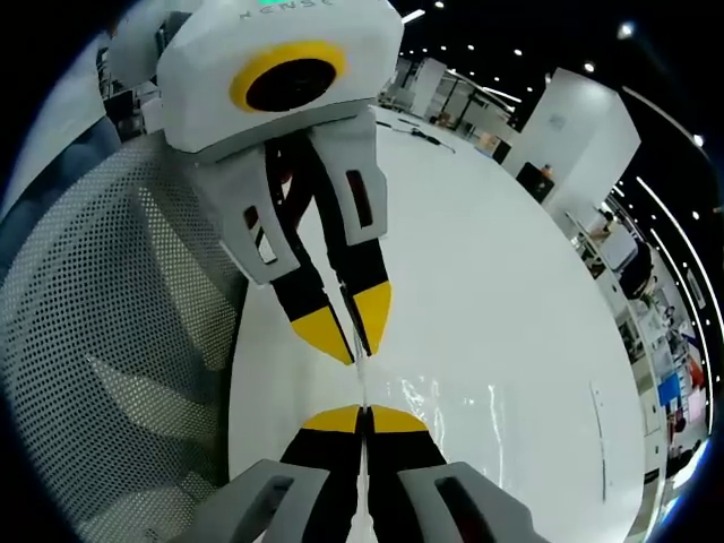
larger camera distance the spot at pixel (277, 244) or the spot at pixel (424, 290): the spot at pixel (424, 290)
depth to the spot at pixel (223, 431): 15.1 centimeters
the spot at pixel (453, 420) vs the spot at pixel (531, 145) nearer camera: the spot at pixel (453, 420)
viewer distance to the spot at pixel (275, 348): 19.1 centimeters
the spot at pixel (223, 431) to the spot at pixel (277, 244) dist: 16.7 centimeters
